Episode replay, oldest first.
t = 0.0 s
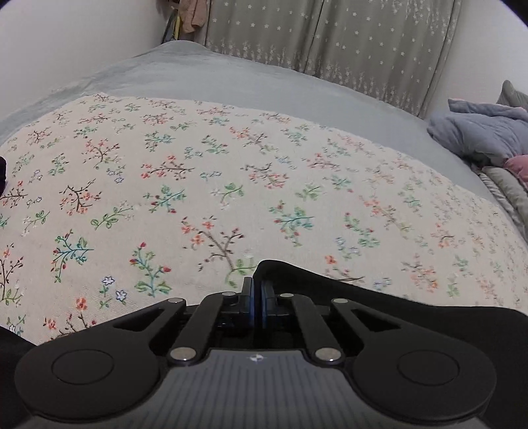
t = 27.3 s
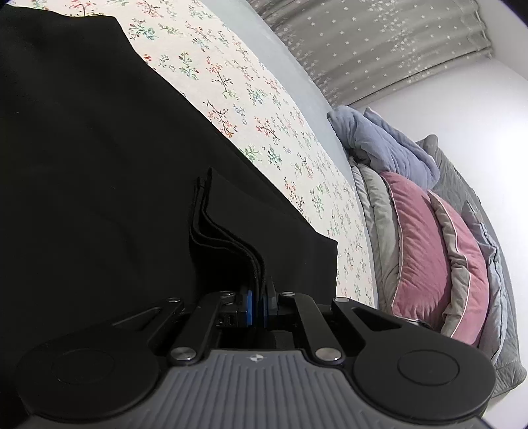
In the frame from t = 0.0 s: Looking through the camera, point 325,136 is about 388 mm away.
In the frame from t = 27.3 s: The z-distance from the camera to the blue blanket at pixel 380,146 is 849 mm.
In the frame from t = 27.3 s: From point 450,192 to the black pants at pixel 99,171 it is 1525 mm.
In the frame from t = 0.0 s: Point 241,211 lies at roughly 226 mm from the camera.
